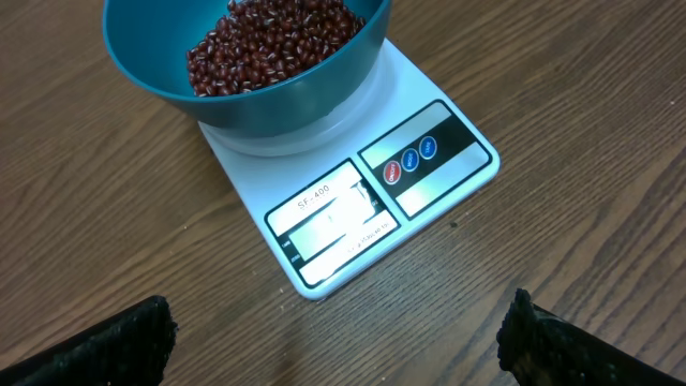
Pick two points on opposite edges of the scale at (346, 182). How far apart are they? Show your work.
True size ~ 15.2 cm
Opposite edges: (251, 216), (445, 95)
Apparent size = sqrt((445 - 251)**2 + (216 - 95)**2) = 229 px
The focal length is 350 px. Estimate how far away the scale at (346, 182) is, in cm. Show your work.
Distance from the camera = focal length * true size / apparent size = 350 * 15.2 / 229 = 23.2 cm
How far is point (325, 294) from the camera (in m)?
0.206
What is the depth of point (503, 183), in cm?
22.9
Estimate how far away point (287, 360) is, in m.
0.208
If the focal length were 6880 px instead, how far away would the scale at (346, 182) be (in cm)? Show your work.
Distance from the camera = focal length * true size / apparent size = 6880 * 15.2 / 229 = 456.7 cm
